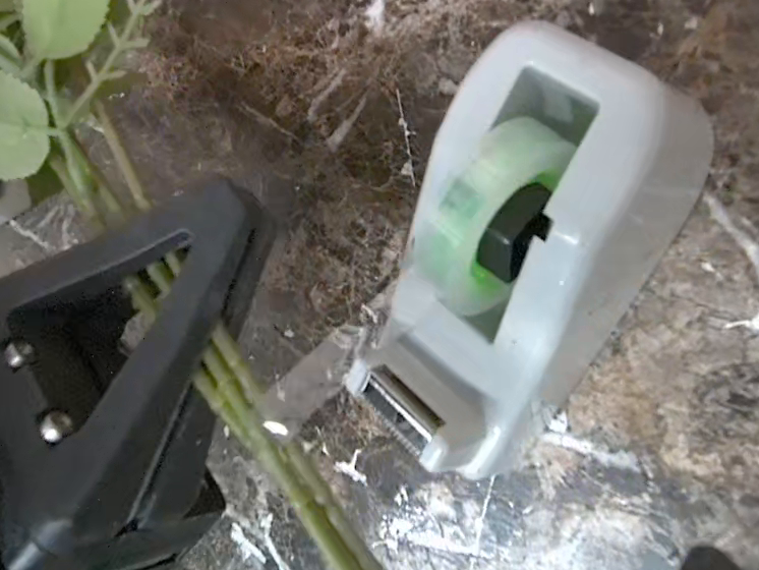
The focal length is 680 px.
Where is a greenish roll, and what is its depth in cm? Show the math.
Location: (521, 155)
Edges: (438, 294), (556, 133)
Size in the image = √((556 - 438)² + (294 - 133)²) = 200 px
Actual size ≈ 5.0 cm
Depth = focal length × actual size / size in the image = 680 × 5.0 / 200 = 17.0 cm
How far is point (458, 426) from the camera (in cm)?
18.5
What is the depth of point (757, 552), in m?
0.176
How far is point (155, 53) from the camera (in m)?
0.333
